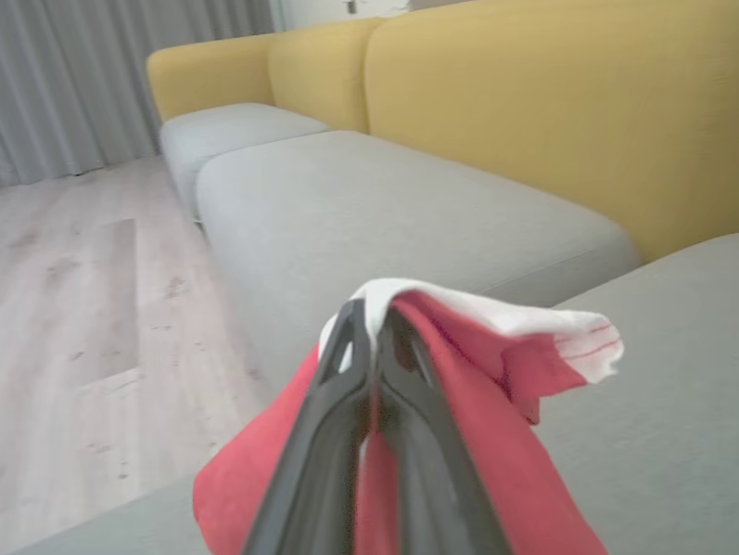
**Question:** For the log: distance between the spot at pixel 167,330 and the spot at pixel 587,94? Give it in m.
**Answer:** Around 1.11 m, point to point.

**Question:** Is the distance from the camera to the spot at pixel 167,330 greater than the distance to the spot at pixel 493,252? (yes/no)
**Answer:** yes

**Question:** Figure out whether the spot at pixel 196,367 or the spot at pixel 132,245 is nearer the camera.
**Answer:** I'd say the spot at pixel 196,367.

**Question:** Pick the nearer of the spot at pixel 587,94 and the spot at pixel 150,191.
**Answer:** It's the spot at pixel 587,94.

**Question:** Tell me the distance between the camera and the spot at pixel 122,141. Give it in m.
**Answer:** I'd estimate 3.09 m.

